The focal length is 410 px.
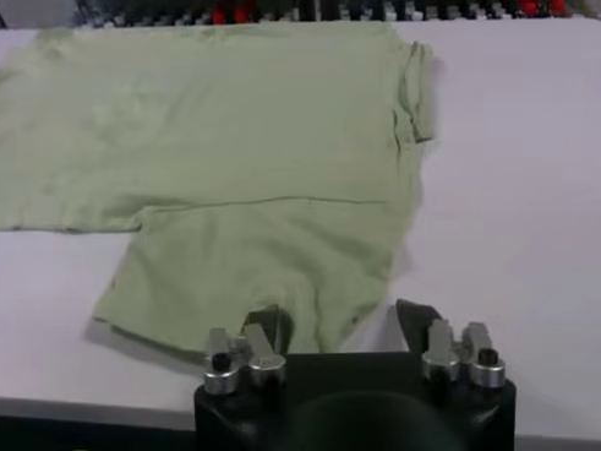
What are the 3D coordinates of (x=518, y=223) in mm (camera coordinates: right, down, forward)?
(151, -1, 270)

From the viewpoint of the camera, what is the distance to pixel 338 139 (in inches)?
14.00

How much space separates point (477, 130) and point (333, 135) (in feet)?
0.417

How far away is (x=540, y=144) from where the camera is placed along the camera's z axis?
0.326 m

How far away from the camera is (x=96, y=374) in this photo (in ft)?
0.755

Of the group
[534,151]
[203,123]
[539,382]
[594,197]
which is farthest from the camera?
[203,123]

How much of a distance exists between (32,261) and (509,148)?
369 millimetres

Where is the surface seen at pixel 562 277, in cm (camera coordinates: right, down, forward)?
(16.2, 3.2, 23.8)

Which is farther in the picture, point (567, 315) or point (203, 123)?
point (203, 123)

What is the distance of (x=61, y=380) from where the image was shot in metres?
0.230

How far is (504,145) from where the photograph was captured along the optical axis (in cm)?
32.9

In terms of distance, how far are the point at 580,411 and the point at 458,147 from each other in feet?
0.703

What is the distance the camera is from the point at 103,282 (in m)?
0.272

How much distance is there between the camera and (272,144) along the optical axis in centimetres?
36.0

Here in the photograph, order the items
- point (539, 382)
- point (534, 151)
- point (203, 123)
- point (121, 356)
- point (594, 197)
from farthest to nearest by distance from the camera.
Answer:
1. point (203, 123)
2. point (534, 151)
3. point (594, 197)
4. point (121, 356)
5. point (539, 382)

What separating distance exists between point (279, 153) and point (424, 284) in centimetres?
17.1

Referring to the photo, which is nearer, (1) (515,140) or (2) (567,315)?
(2) (567,315)

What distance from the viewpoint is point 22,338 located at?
0.250 m

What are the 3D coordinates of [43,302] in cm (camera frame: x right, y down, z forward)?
(-16.1, 4.8, 26.6)

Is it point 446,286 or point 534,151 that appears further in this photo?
point 534,151

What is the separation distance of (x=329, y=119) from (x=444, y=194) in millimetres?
136

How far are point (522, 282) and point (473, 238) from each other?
43mm

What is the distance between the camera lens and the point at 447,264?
25.4cm
